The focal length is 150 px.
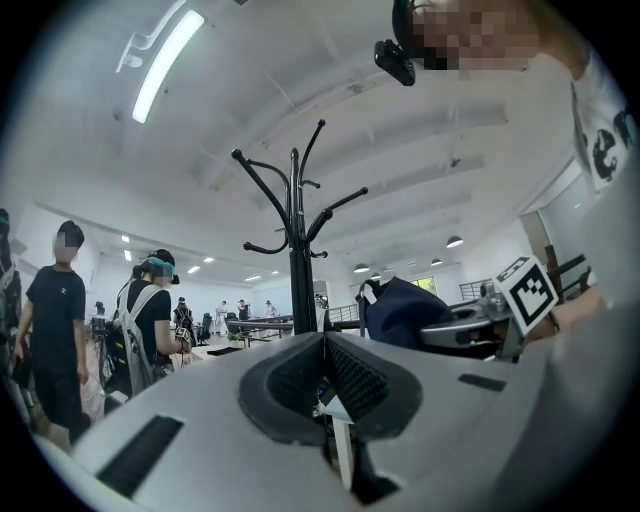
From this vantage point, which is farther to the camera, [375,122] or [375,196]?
[375,196]

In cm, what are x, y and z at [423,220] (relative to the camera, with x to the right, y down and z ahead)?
(328.6, -113.4, 424.8)

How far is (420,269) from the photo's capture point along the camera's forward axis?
5.81m

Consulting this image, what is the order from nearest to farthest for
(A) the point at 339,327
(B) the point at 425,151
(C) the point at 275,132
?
(A) the point at 339,327 < (C) the point at 275,132 < (B) the point at 425,151

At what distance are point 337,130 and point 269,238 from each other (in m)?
2.72

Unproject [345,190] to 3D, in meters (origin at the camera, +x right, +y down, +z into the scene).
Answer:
(0.551, -1.481, 3.239)

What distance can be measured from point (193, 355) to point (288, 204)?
1.93 metres

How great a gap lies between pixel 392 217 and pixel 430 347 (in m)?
4.68

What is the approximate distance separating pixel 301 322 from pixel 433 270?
23.770 feet

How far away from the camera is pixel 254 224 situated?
327.1 centimetres

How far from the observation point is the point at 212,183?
2258 millimetres

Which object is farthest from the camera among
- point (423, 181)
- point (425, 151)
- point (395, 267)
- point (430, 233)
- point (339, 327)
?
point (395, 267)

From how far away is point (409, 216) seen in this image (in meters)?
4.14

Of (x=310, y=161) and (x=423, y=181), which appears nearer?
(x=310, y=161)

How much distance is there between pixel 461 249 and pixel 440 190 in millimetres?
4035

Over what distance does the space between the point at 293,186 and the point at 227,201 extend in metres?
3.09

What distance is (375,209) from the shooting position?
3900 mm

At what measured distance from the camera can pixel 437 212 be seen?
3850mm

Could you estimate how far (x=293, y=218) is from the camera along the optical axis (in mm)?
379

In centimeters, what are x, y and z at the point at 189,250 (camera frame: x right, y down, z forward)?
(-209.3, -8.3, 195.5)

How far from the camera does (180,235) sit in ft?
6.04

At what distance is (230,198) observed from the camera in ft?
9.17

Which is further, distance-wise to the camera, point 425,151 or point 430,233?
point 430,233
